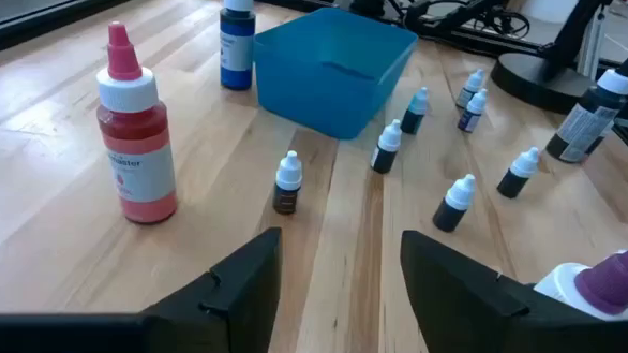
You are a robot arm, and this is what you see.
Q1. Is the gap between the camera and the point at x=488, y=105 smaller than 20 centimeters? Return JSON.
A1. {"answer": false}

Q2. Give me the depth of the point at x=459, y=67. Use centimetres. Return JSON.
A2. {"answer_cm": 55.9}

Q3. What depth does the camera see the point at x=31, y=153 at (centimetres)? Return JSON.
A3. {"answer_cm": 25.5}

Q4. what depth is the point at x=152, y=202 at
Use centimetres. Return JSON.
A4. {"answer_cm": 21.3}

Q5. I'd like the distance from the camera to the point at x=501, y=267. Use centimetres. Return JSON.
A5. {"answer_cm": 24.4}

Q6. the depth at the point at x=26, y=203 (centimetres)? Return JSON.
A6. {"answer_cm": 22.1}

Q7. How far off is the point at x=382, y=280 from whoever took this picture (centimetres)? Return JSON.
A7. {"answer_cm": 21.9}

